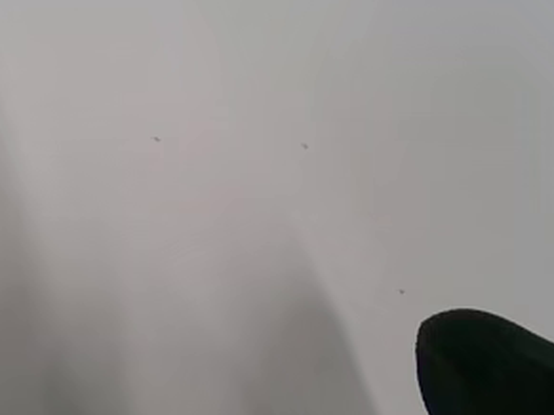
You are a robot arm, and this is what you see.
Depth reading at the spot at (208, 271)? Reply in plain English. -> From where the picture was taken, the spot at (208, 271) is about 13.2 cm away.
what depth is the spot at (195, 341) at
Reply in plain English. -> Seen from the camera, the spot at (195, 341) lies at a depth of 12.2 cm.
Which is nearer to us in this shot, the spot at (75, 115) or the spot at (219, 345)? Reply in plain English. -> Comparing the spot at (75, 115) with the spot at (219, 345), the nearer to the camera is the spot at (219, 345).
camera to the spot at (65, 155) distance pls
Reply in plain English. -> The camera is separated from the spot at (65, 155) by 14.3 cm.
